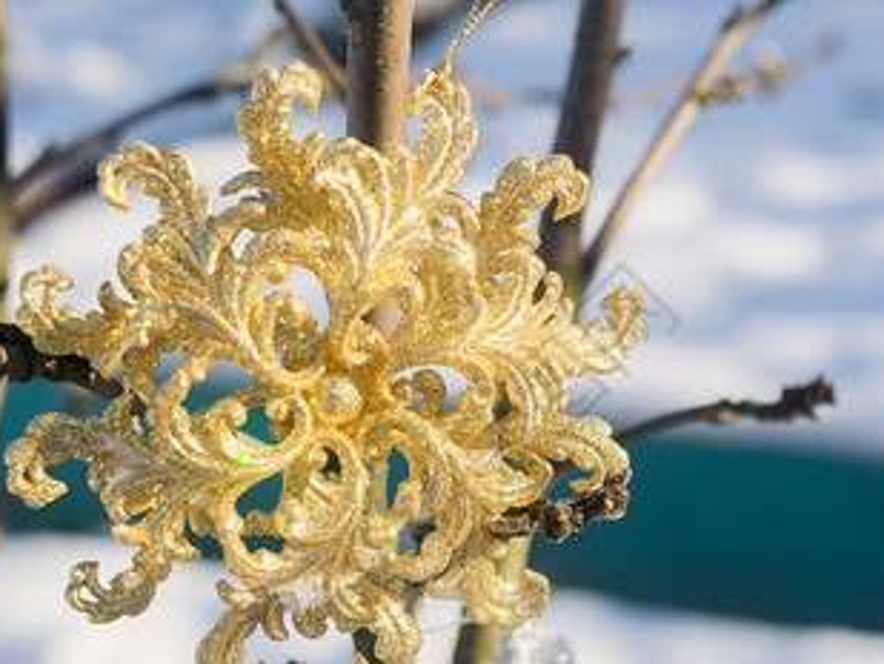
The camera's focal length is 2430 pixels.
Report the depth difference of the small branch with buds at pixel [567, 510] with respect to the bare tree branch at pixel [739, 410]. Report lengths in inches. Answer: -3.1
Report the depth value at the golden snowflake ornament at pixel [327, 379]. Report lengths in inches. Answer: 17.1
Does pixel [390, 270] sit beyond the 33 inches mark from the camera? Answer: no
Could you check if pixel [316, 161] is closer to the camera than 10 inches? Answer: no
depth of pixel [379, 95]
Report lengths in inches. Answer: 17.1
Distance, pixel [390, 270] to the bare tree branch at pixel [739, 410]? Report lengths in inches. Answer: 3.7
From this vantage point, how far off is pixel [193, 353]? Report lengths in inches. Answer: 16.9
